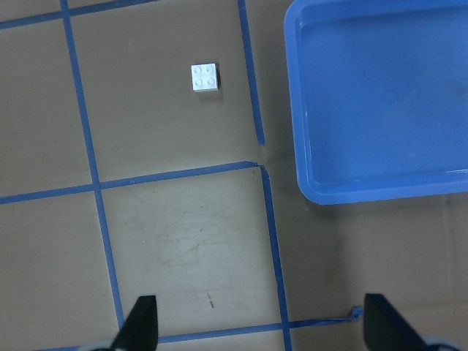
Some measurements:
Determine if the white block at [203, 74] sits right or left of the large shallow blue plastic tray at [377, 67] in the picture. Format: JSON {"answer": "left"}
Looking at the gripper camera image, is the white block at [203, 74] wider than 1.6cm? Format: JSON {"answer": true}
